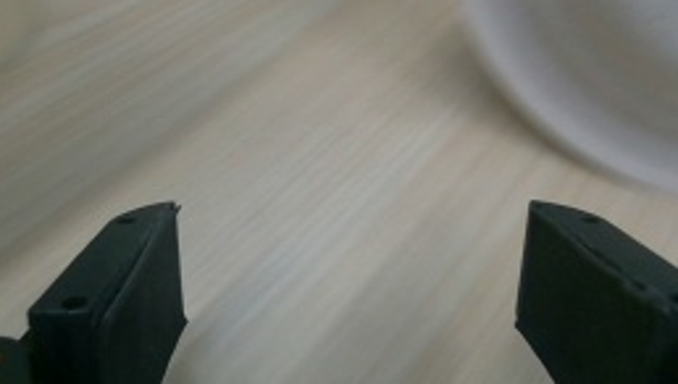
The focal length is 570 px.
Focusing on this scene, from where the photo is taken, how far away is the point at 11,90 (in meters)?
0.146

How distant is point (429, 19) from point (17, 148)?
0.418 feet

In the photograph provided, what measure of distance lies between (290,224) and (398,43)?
0.243 feet

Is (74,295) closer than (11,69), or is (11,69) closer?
(74,295)

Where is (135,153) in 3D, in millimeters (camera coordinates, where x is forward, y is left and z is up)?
(141, 51, 10)

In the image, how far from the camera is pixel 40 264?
4.76 inches

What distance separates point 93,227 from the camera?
12.8 centimetres

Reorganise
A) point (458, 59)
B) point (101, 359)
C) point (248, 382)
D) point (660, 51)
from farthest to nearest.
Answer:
1. point (458, 59)
2. point (660, 51)
3. point (248, 382)
4. point (101, 359)

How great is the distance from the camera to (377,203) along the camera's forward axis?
0.469ft

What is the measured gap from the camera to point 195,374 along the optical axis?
11.3 cm

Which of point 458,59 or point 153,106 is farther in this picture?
point 458,59

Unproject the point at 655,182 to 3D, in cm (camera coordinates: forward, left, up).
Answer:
(15.6, -8.4, 0.2)

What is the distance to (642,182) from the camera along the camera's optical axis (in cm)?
15.7

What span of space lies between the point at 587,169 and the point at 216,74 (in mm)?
106

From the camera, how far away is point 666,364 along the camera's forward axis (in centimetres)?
7.0

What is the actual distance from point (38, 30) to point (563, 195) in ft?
0.502

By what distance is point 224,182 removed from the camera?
140 mm

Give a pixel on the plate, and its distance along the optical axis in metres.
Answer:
(671,32), 0.143 metres
